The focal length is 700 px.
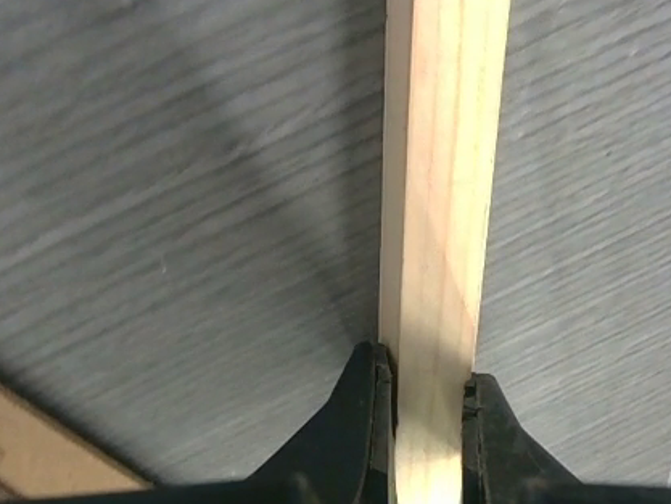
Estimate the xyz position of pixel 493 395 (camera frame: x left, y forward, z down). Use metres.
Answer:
(-0.028, 0.121, 0.026)

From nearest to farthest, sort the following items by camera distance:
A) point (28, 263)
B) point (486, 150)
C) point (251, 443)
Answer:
1. point (486, 150)
2. point (28, 263)
3. point (251, 443)

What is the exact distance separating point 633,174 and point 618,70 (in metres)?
0.023

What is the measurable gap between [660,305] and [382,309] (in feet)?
0.235

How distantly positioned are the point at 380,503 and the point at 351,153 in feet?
0.233

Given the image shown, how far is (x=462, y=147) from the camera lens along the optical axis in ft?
0.375

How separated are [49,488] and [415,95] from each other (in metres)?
0.111

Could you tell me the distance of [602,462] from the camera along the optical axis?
7.10 inches

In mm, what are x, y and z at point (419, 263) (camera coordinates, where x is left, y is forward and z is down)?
(-15, 123, 2)

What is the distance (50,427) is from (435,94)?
10.1 cm

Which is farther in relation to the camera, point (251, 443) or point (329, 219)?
point (251, 443)

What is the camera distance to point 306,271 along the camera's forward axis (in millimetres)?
142

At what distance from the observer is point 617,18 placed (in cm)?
12.7

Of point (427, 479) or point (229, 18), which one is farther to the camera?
point (427, 479)

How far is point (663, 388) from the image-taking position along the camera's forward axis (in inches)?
6.74

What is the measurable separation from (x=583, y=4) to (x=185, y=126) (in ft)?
0.245

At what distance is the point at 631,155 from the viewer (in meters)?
0.140

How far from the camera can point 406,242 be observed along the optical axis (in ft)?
0.396

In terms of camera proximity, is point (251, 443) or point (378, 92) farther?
point (251, 443)

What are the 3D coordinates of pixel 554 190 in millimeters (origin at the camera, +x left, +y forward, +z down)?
(-46, 141, -13)

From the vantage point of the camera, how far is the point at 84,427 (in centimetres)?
15.2

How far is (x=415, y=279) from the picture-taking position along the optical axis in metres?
0.124

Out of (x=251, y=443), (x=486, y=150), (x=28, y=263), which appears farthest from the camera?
(x=251, y=443)
